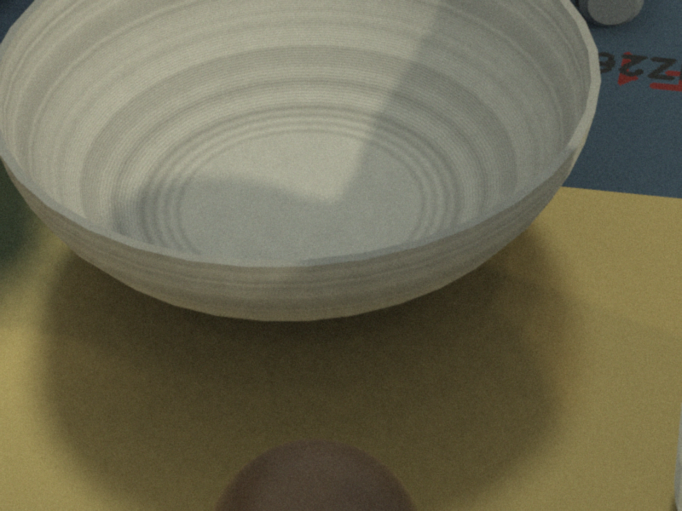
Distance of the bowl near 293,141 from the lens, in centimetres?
Approx. 71.9 cm
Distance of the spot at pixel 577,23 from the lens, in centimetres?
Approx. 67.1 cm
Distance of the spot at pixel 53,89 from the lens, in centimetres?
Approx. 69.4 cm
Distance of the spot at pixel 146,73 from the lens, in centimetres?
Approx. 72.2 cm
